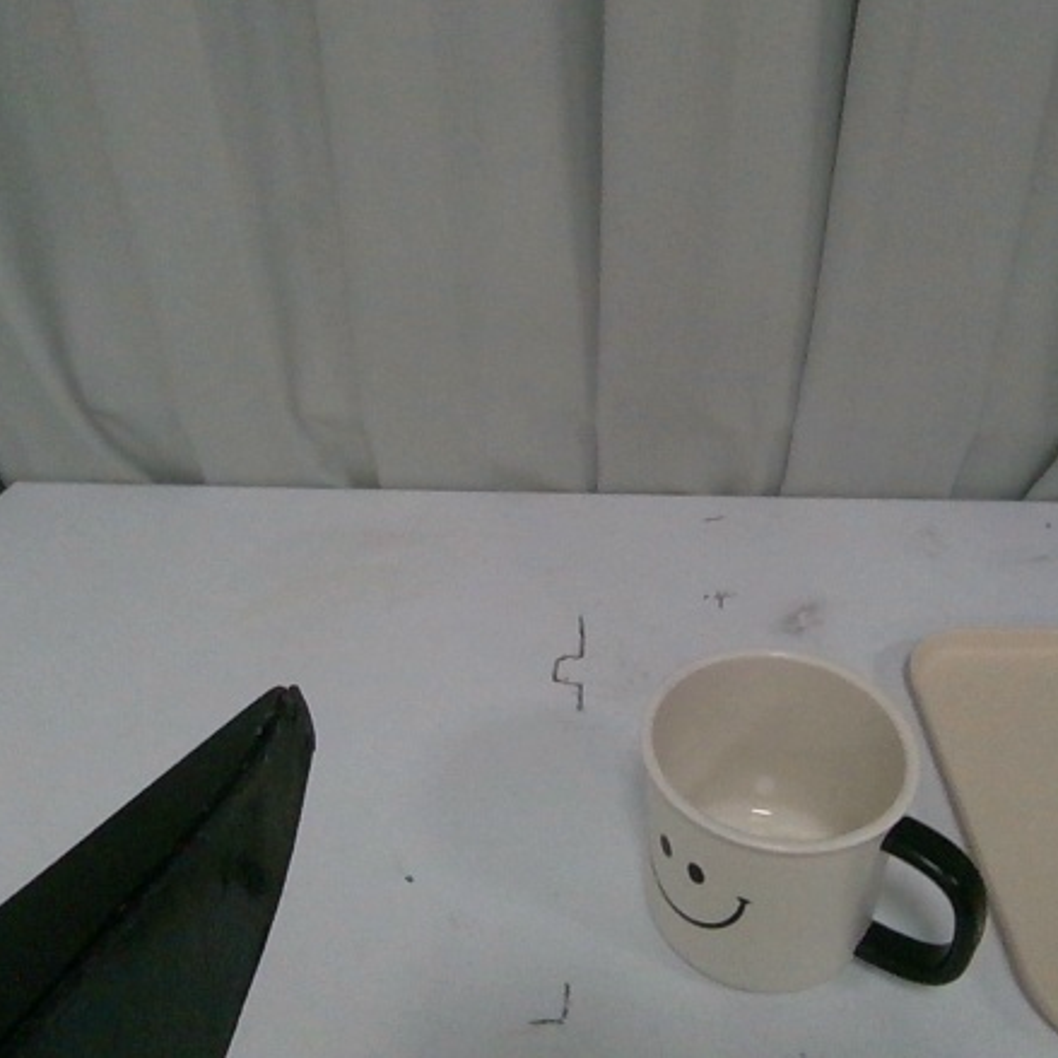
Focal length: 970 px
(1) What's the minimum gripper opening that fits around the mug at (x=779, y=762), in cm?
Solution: The true width of the mug at (x=779, y=762) is 8.9 cm.
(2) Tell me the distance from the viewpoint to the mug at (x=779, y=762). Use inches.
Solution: Seen from the camera, the mug at (x=779, y=762) lies at a depth of 15.6 in.
